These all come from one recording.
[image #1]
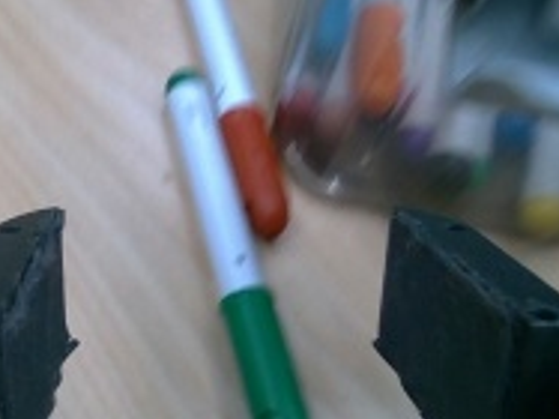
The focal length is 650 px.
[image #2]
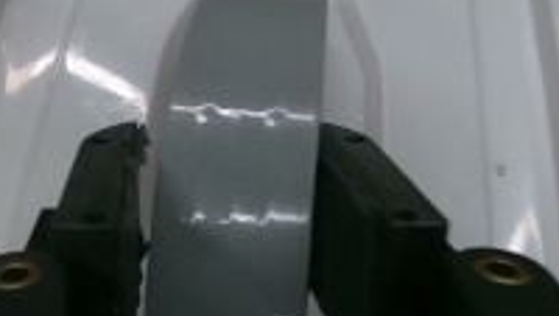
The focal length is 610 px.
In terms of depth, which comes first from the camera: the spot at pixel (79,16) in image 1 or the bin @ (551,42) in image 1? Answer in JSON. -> {"estimate": "bin @ (551,42) in image 1"}
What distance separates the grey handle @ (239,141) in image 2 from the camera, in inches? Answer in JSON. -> {"estimate_in": 3.3}
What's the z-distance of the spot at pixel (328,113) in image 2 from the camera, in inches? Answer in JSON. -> {"estimate_in": 6.1}
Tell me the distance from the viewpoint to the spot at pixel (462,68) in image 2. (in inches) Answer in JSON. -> {"estimate_in": 6.6}
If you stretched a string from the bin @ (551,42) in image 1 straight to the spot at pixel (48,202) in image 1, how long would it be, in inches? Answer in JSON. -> {"estimate_in": 5.9}
